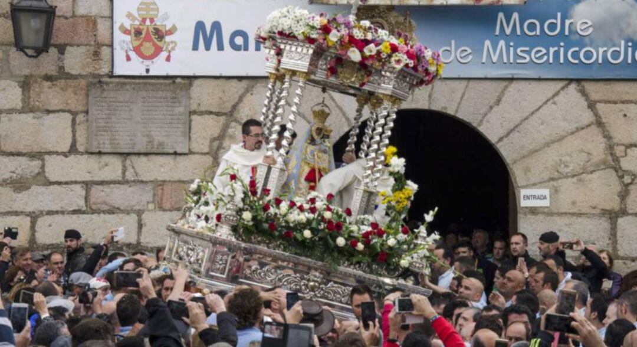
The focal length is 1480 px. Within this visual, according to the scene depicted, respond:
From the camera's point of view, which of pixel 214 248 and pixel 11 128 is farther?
pixel 11 128

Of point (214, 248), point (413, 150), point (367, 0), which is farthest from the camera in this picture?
point (413, 150)

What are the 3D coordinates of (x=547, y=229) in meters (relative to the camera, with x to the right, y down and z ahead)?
(2.26, 0.55, 14.57)

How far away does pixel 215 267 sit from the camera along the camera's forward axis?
1155 centimetres

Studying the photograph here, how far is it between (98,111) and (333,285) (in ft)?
13.6

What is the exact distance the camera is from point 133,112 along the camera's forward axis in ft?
48.3

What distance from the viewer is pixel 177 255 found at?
12.0 meters

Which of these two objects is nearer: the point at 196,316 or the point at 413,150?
the point at 196,316

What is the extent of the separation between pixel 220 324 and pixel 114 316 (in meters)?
1.71

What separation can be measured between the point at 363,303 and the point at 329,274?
3.01 meters

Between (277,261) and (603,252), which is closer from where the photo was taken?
(277,261)

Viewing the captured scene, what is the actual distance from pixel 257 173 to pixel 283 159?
0.97ft

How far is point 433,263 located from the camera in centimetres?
1284

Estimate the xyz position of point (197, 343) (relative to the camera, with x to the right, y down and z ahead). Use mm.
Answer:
(-679, 953, 8281)

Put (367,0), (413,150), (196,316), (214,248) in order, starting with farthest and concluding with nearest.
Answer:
(413,150) > (367,0) > (214,248) > (196,316)

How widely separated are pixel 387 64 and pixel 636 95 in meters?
3.65

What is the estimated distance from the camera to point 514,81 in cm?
1466

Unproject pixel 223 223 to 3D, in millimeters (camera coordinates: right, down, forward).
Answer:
(-743, 391, 11609)

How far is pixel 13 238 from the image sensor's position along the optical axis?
14094 millimetres

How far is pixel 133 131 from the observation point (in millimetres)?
14734

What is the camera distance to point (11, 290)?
39.8 feet

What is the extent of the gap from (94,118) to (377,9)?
349 cm

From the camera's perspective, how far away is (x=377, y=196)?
12.5 metres
